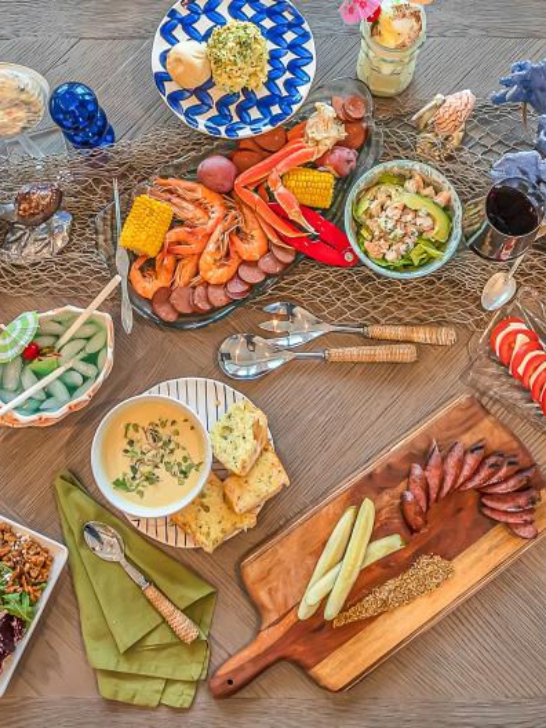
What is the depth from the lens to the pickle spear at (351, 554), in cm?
210.0
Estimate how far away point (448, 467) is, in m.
2.135
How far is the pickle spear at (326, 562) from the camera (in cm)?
211.9
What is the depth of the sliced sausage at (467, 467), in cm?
214.1
